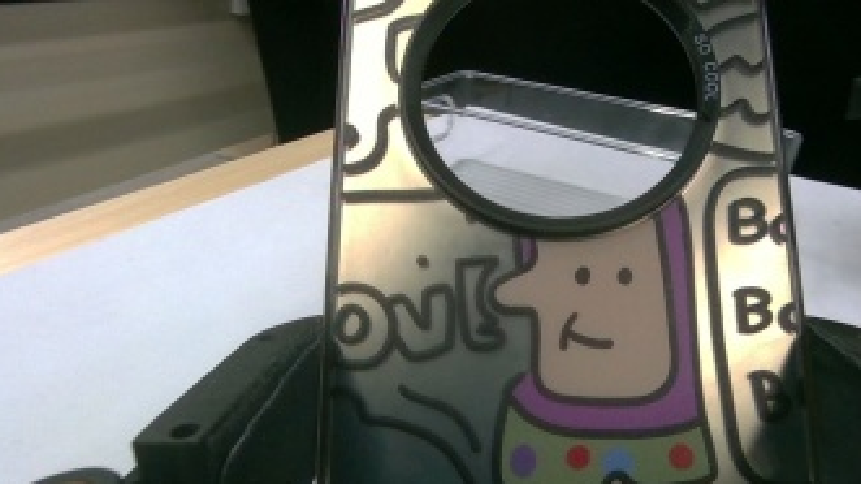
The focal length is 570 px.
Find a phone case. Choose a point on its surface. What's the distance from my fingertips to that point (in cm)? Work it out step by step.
Where the fingertips would meet: at (553, 350), depth ≈ 11.4 cm
Phone case: at (568, 464), depth ≈ 7.8 cm
Forward = object depth − fingertip depth = 7.8 − 11.4 = -3.6 cm
Right of the fingertips ≈ -0.1 cm
Down from the fingertips ≈ 1.4 cm
Straight-line distance = √(forward² + right² + down²) = √((-3.6)² + (-0.1)² + 1.4²) = 3.9 cm
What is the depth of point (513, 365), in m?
0.081
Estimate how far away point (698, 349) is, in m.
0.081
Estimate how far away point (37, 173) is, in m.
1.263
